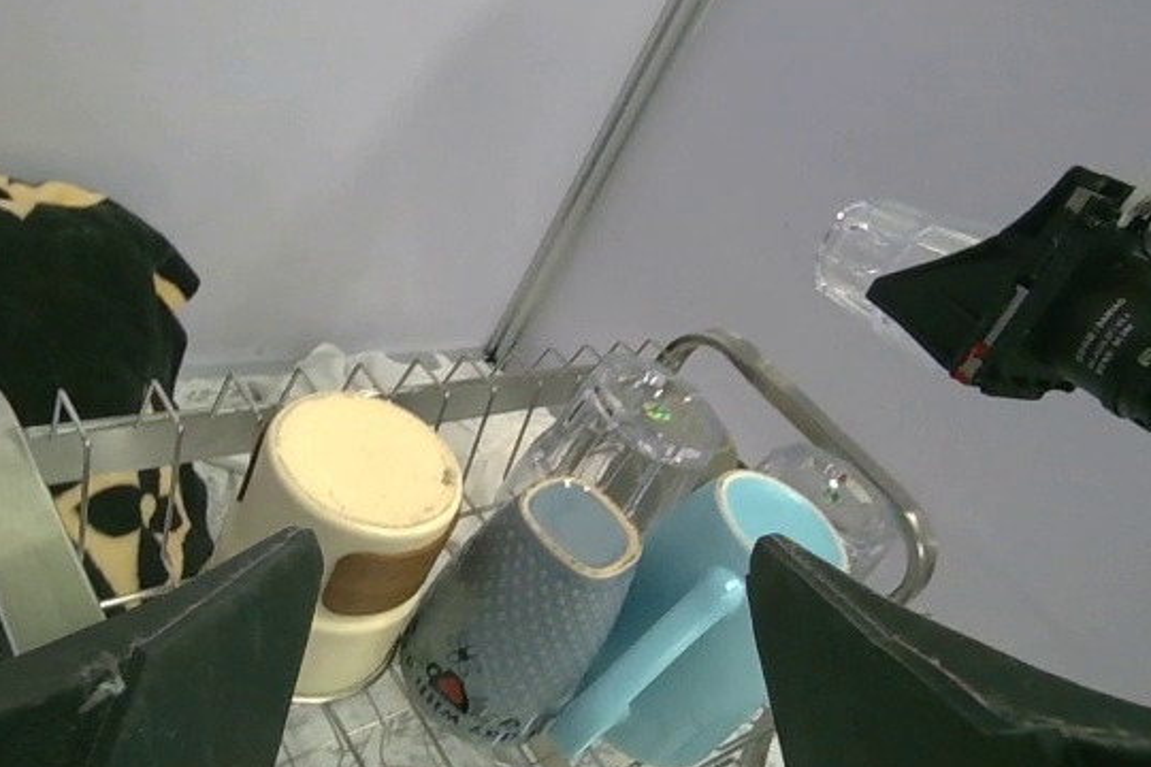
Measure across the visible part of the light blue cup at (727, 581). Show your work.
True size ≈ 12.3 cm
Edge pixels: (628, 754), (784, 484)
Size in pixels = sqrt((784 - 628)^2 + (754 - 484)^2) = 312 px
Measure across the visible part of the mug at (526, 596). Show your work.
True size ≈ 10.0 cm
Edge pixels: (450, 729), (590, 488)
Size in pixels = sqrt((590 - 450)^2 + (729 - 488)^2) = 279 px
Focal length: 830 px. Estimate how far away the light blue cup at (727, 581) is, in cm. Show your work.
Distance = focal length * true size / size in pixels = 830 * 12.3 / 312 = 32.7 cm
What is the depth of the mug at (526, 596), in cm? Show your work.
Distance = focal length * true size / size in pixels = 830 * 10.0 / 279 = 29.7 cm
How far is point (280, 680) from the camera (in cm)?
13.1
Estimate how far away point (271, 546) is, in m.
0.13
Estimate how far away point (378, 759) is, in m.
0.65
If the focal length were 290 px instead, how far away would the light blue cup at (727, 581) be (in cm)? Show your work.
Distance = focal length * true size / size in pixels = 290 * 12.3 / 312 = 11.4 cm
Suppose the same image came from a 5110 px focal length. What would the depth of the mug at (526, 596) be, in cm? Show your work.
Distance = focal length * true size / size in pixels = 5110 * 10.0 / 279 = 183.2 cm
